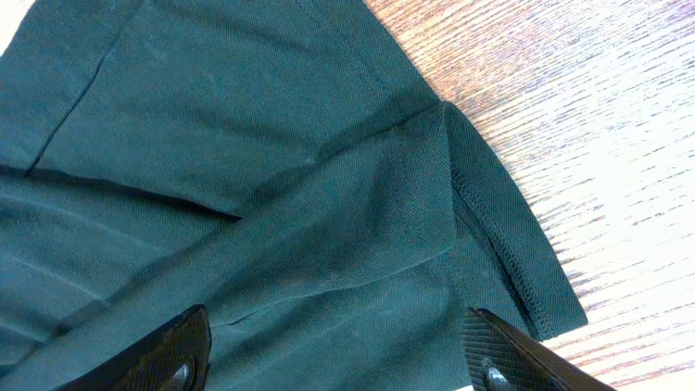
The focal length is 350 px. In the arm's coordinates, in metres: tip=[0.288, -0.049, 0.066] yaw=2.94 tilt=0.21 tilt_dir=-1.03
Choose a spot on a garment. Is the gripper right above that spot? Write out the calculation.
Garment: pixel (247, 174)
Going straight down, the gripper lands at: (367, 230)
Offset right in the picture ≈ -0.060 m
Offset up in the picture ≈ 0.021 m
Picture right, in the arm's axes = (cos(yaw), sin(yaw)) = (cos(2.94), sin(2.94)) = (-0.980, 0.200)
Picture up, in the arm's axes = (-sin(yaw), cos(yaw)) = (-0.200, -0.980)
Move = offset right × picture right + offset up × picture up = -0.060 × (-0.980, 0.200) + 0.021 × (-0.200, -0.980) = (0.055, -0.033) m
Goal = tip + move = (0.288, -0.049) + (0.055, -0.033) = (0.343, -0.082) m
Distance to move = √(0.055² + (-0.033)²) = 0.064 m
Lined up (within 0.02 m)? 0.064 ≥ 0.02, so no
